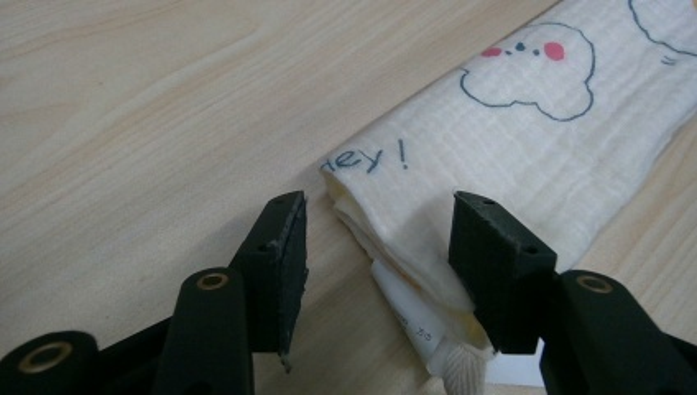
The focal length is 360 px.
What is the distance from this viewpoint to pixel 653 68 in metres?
0.15

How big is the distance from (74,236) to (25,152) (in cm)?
3.6

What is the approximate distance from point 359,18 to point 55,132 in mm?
124

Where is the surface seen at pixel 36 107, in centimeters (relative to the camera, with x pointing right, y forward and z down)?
(-10.9, 12.4, -3.1)

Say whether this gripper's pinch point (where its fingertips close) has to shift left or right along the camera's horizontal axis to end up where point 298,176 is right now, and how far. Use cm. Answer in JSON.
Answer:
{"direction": "left", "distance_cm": 2.8}

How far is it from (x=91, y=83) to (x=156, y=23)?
1.37 inches

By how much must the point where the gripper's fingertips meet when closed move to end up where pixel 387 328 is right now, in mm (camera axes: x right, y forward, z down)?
(3, 2, 35)

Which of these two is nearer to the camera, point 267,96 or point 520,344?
point 520,344

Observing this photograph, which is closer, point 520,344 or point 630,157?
point 520,344

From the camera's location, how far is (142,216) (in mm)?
116

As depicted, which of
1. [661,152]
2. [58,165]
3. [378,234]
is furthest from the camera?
[661,152]

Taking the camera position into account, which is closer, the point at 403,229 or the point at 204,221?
the point at 403,229

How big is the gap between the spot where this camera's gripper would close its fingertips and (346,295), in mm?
27

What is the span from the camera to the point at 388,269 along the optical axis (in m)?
0.10

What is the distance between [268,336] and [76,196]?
90 mm

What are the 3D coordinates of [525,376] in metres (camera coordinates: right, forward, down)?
(0.048, 0.097, 0.049)

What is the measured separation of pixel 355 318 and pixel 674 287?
0.12 metres

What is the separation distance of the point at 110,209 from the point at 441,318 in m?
0.11

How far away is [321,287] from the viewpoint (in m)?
0.12

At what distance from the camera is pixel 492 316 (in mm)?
76

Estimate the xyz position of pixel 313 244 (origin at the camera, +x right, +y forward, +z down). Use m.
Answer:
(-0.012, 0.121, 0.016)

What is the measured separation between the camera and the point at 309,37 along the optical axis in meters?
0.15

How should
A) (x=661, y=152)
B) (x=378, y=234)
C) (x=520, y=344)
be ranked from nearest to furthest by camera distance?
(x=520, y=344) < (x=378, y=234) < (x=661, y=152)

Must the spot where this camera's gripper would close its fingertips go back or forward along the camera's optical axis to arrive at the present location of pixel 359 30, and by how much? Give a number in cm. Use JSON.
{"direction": "forward", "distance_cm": 4.0}

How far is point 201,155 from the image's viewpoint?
12.6cm

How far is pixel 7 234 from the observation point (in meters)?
0.11

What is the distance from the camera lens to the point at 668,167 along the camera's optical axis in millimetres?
151
